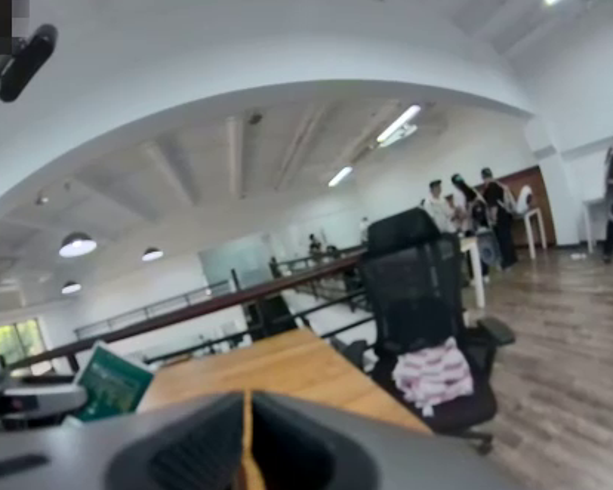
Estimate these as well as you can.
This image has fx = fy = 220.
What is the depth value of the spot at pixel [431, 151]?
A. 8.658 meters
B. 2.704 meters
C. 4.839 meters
C
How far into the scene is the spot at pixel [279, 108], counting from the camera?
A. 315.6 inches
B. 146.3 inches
B
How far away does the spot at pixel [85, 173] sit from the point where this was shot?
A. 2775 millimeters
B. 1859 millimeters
A
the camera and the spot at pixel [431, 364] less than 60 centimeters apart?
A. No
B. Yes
A
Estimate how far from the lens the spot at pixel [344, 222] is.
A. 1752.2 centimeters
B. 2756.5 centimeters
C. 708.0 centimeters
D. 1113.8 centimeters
C
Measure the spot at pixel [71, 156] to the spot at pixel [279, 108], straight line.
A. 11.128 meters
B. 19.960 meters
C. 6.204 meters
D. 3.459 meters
D
